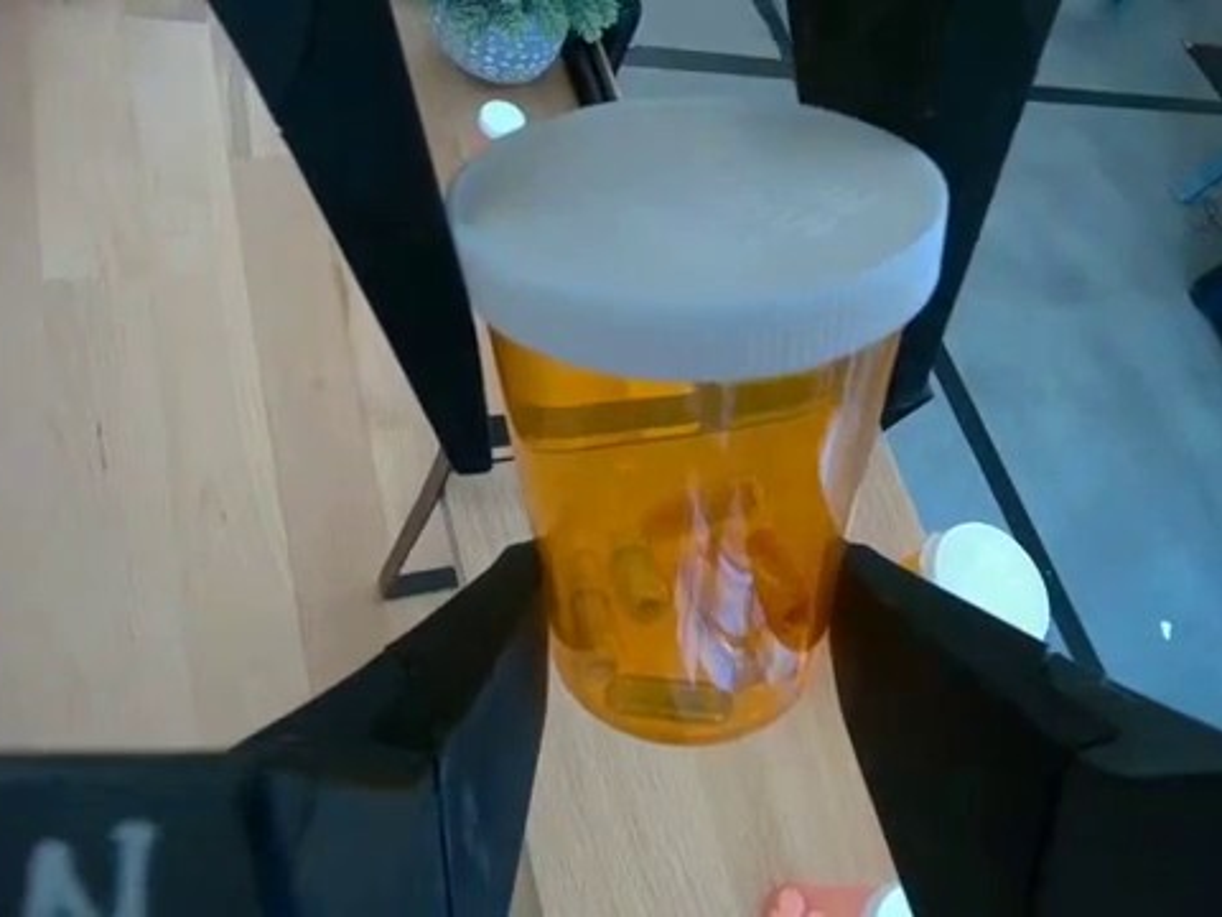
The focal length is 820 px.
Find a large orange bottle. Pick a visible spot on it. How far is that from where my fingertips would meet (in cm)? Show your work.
Where the fingertips would meet: at (688, 596), depth ~ 10.9 cm
Large orange bottle: at (701, 238), depth ~ 7.1 cm
Ahead = object depth - fingertip depth = 7.1 - 10.9 = -3.8 cm
Right of the fingertips ~ -0.3 cm
Down from the fingertips ~ -3.7 cm
Straight-line distance = sqrt(ahead**2 + right**2 + down**2) = sqrt((-3.8)**2 + (-0.3)**2 + (-3.7)**2) = 5.3 cm
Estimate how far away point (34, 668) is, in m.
0.335
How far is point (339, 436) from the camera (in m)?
0.425
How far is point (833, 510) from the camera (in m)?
0.088
